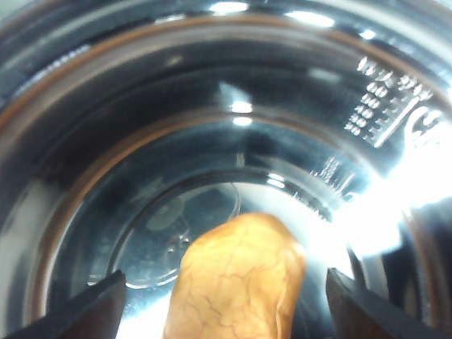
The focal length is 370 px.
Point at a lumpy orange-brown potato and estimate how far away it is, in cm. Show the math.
Location: (227, 332)
Edge pixels: (172, 294), (291, 318)
Span in pixels = sqrt((291 - 172)^2 + (318 - 294)^2) = 121 px
Physical span ≈ 4.2 cm
Depth = focal length * physical span / span in pixels = 370 * 4.2 / 121 = 12.8 cm
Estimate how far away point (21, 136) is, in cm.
14.4
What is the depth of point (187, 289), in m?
0.127
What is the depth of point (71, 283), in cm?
18.9
